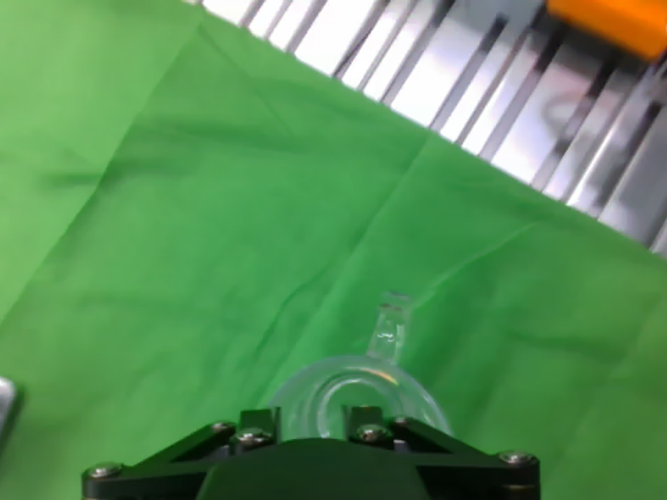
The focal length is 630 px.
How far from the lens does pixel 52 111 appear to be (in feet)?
1.470

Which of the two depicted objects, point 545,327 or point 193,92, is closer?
point 545,327

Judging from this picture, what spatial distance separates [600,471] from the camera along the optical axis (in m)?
0.401

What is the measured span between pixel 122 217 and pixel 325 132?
6.06 inches

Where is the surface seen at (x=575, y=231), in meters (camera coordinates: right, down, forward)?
(0.160, -0.012, 0.417)

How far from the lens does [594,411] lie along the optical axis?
0.405 m

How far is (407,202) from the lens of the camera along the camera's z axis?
0.427 meters

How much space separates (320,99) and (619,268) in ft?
0.750

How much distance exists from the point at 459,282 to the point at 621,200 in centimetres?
12.1

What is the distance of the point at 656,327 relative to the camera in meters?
0.406

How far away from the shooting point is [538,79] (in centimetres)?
43.7

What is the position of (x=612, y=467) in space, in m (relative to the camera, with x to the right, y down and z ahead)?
(0.175, 0.137, 0.401)

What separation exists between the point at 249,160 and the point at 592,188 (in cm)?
23.4

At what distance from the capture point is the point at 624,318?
409 millimetres

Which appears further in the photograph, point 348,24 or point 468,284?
point 348,24

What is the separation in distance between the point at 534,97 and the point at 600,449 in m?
0.235

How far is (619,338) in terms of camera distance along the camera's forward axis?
1.338 ft

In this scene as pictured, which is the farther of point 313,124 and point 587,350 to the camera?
point 313,124

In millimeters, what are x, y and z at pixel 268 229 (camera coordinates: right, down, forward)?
(-45, -14, 432)

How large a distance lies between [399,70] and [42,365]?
322 millimetres

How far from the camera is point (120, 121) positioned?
0.444 m
